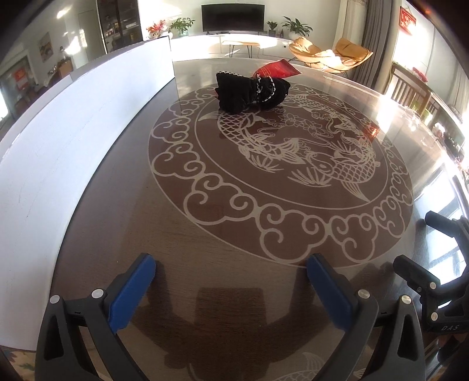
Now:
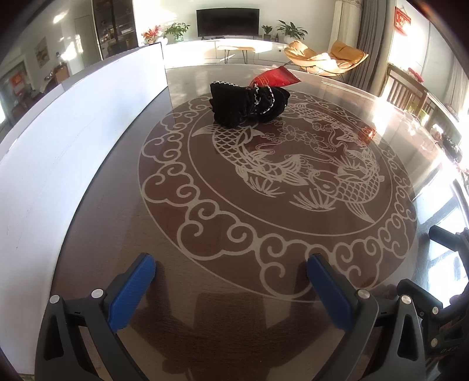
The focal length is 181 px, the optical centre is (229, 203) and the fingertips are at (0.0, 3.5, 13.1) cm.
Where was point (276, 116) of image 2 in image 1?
[277, 105]
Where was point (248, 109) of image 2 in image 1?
[251, 96]
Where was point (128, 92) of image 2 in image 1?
[137, 82]
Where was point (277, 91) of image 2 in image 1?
[278, 81]
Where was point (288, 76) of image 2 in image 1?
[289, 68]
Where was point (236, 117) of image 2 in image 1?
[239, 103]
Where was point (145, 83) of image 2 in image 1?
[153, 73]
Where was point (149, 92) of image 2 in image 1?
[157, 81]
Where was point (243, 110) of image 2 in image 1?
[246, 97]
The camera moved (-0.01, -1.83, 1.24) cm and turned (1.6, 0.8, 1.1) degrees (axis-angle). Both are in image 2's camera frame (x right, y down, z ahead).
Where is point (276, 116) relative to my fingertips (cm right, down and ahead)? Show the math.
In image 1: (277, 105)
Lens distortion: too large to triangulate
Estimated depth ≈ 19.8 cm
Right of the camera ≈ 5.7 cm
Down from the camera ≈ -10.6 cm
From the fingertips = (right, down, depth) − fingertips = (5.7, -10.6, 19.8) − (0.0, 3.5, 13.1) = (5.7, -14.1, 6.7) cm
If I closed now, would that point be between the fingertips? no
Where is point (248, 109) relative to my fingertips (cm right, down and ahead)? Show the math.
In image 1: (251, 96)
Lens distortion: too large to triangulate
Estimated depth ≈ 17.8 cm
Right of the camera ≈ 2.1 cm
Down from the camera ≈ -10.3 cm
From the fingertips = (right, down, depth) − fingertips = (2.1, -10.3, 17.8) − (0.0, 3.5, 13.1) = (2.1, -13.8, 4.7) cm
If I closed now, would that point be between the fingertips? no
